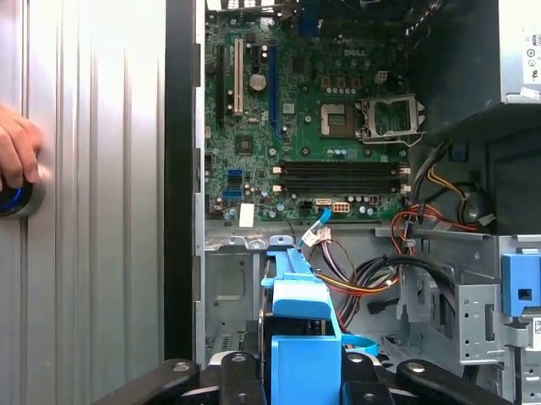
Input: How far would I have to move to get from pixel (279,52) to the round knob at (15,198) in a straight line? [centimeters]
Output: They're about 34.0 cm apart.
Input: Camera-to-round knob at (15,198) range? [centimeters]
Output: I'd say 36.2 cm.
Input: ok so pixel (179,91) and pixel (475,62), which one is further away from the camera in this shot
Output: Pixel (475,62) is farther.
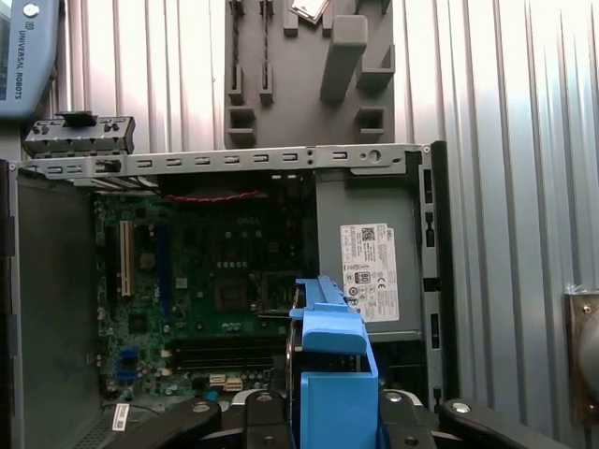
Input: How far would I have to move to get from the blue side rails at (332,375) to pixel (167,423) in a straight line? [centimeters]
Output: They're about 4.6 cm apart.
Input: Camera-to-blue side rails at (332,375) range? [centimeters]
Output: I'd say 10.7 cm.
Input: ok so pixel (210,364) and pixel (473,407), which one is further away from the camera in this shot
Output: Pixel (210,364) is farther.
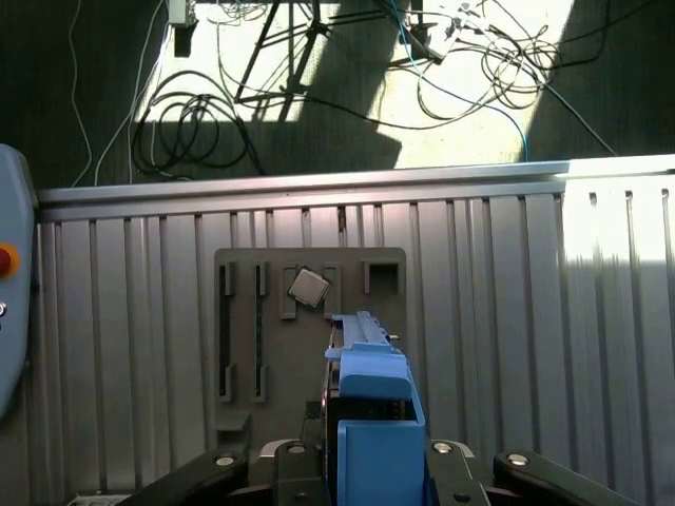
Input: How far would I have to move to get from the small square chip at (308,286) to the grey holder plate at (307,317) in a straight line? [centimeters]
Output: They're about 3.5 cm apart.
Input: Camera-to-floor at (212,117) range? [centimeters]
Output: I'd say 131.9 cm.
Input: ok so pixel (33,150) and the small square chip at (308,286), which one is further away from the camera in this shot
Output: Pixel (33,150) is farther.
